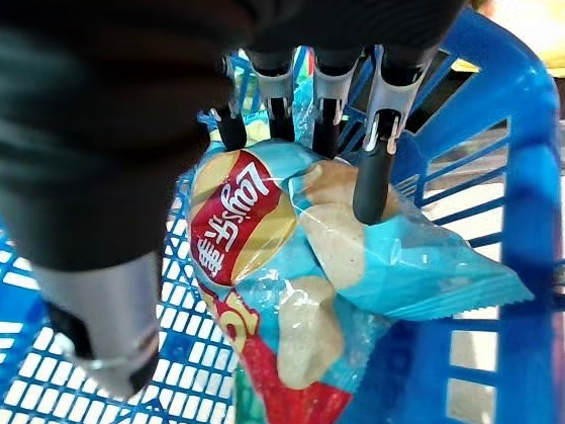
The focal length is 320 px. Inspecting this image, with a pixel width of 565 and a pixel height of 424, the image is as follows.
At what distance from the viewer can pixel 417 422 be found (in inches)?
6.47

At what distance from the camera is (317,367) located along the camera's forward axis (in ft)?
0.39

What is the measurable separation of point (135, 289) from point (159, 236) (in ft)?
0.04

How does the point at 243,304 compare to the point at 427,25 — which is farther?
the point at 243,304

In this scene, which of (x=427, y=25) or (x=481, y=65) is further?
(x=481, y=65)

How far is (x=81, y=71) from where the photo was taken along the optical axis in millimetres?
40

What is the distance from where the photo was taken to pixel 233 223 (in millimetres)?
143

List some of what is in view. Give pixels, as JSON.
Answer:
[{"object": "chip bag", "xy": [314, 268]}]

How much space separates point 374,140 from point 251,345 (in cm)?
9.3

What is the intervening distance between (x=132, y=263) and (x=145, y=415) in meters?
0.26

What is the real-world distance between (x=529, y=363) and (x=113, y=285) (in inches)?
6.31

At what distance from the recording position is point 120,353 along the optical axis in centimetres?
7.1

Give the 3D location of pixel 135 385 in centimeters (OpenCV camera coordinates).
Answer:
(-3.7, 4.4, 7.9)

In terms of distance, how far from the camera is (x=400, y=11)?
67 millimetres

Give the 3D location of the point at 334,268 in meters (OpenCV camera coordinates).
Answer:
(0.020, 0.022, 0.124)

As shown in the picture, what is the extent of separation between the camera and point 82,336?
65 millimetres

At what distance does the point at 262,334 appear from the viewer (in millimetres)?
127
